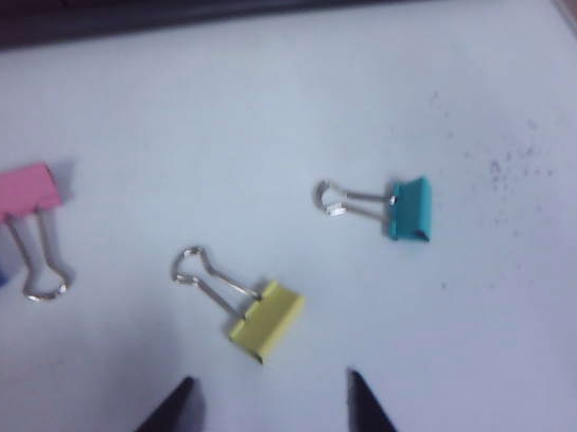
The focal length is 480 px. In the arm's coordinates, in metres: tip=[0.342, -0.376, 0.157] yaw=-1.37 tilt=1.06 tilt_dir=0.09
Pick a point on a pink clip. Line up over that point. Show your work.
Pink clip: at (16, 194)
Going straight down, the gripper lands at: (242, 427)
Error right in the image ≈ -0.088 m
Error up in the image ≈ 0.070 m
Image right, in the arm's axes = (cos(yaw), sin(yaw)) = (cos(-1.37), sin(-1.37)) = (0.199, -0.980)
Image up, in the arm's axes = (-sin(yaw), cos(yaw)) = (0.980, 0.199)
Move = error right * image right + error up * image up = -0.088 * (0.199, -0.980) + 0.070 * (0.980, 0.199) = (0.051, 0.100) m
New position = tip + move = (0.342, -0.376) + (0.051, 0.100) = (0.393, -0.276) m
Length of the move = sqrt(0.051^2 + 0.100^2) = 0.112 m
Lined up before the move (within 0.02 m)? 0.112 >= 0.02, so no
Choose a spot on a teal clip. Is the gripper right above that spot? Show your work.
Teal clip: at (408, 209)
Going straight down, the gripper lands at: (242, 427)
Error right in the image ≈ 0.059 m
Error up in the image ≈ 0.084 m
Image right, in the arm's axes = (cos(yaw), sin(yaw)) = (cos(-1.37), sin(-1.37)) = (0.199, -0.980)
Image up, in the arm's axes = (-sin(yaw), cos(yaw)) = (0.980, 0.199)
Move = error right * image right + error up * image up = 0.059 * (0.199, -0.980) + 0.084 * (0.980, 0.199) = (0.094, -0.041) m
New position = tip + move = (0.342, -0.376) + (0.094, -0.041) = (0.436, -0.417) m
Length of the move = sqrt(0.094^2 + (-0.041)^2) = 0.103 m
Lined up (within 0.02 m)? 0.103 >= 0.02, so no
